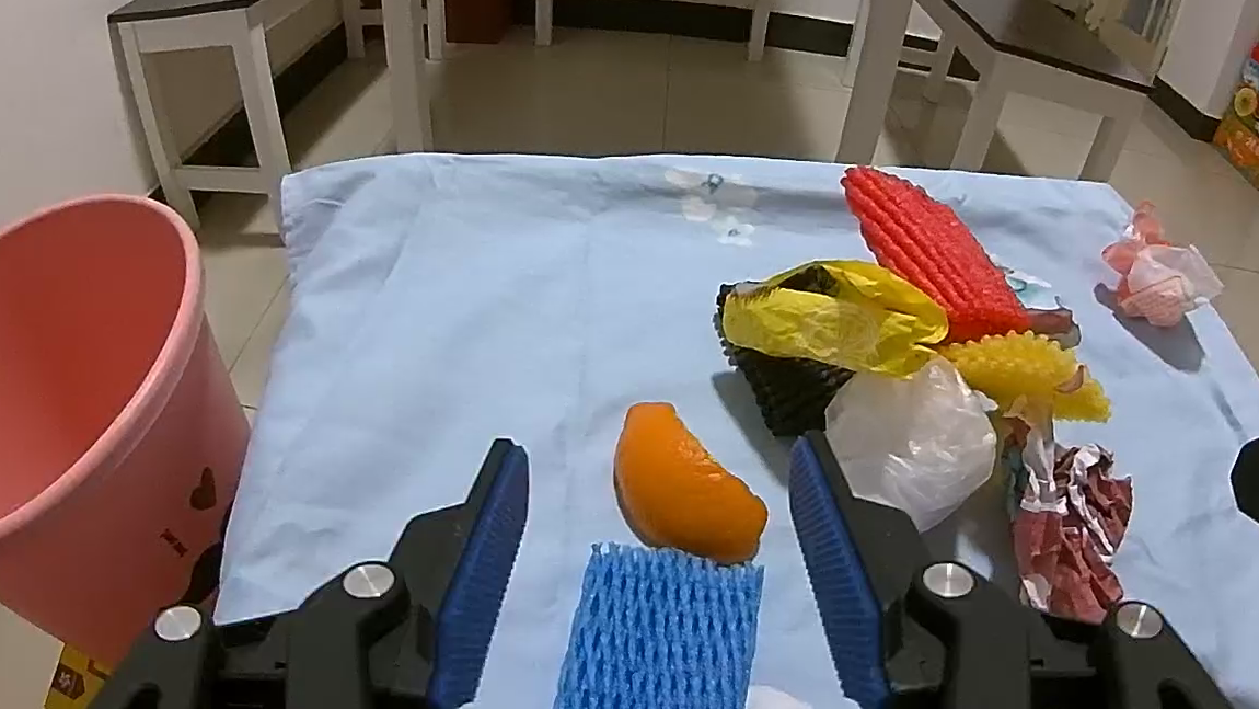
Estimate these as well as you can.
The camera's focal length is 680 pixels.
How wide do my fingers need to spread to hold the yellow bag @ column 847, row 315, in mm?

approximately 34 millimetres

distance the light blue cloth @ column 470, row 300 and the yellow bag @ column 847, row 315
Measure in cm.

approximately 16.3 centimetres

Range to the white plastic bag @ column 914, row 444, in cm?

approximately 19.9 centimetres

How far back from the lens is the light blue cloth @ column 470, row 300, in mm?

approximately 289 millimetres

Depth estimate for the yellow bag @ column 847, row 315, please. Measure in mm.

approximately 212 millimetres

